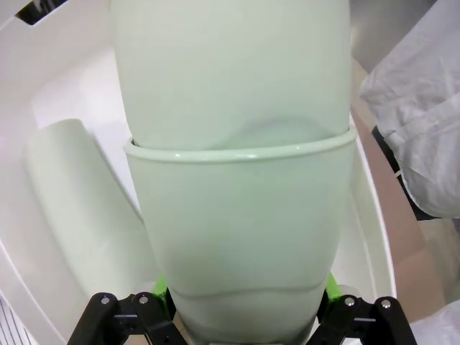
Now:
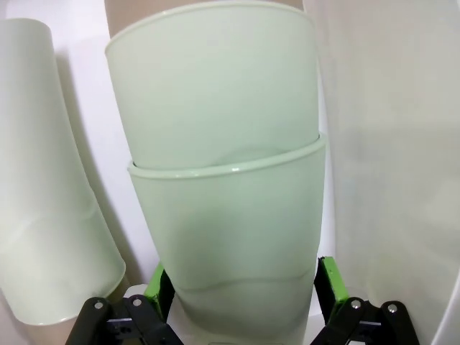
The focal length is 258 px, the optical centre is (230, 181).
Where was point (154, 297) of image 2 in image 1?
on the gripper
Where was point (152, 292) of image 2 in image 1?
on the gripper
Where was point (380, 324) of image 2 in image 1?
on the gripper
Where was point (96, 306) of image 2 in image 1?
on the gripper
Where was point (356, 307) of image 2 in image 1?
on the gripper
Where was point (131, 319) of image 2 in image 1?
on the gripper
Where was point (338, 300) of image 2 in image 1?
on the gripper
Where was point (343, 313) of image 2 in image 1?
on the gripper
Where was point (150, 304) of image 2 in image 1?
on the gripper
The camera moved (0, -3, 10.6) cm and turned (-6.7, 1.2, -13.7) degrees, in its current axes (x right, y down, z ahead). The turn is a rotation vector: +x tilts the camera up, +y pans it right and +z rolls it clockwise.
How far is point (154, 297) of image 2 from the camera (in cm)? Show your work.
Same point in image 1: it moves with the camera, so can't triangulate
Depth ≈ 9.2 cm
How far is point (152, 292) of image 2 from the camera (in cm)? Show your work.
Same point in image 1: it moves with the camera, so can't triangulate
Depth ≈ 9.5 cm
